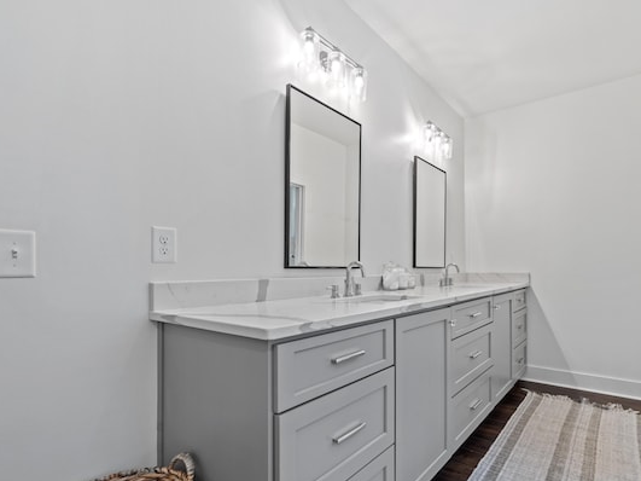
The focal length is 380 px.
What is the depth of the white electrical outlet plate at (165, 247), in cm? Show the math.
Opposite edges: (164, 226), (164, 263)
True size ≈ 11.7 cm
Size in the image = 263 - 226 = 37 px
Distance = focal length · true size / size in the image = 380 · 11.7 / 37 = 120.2 cm
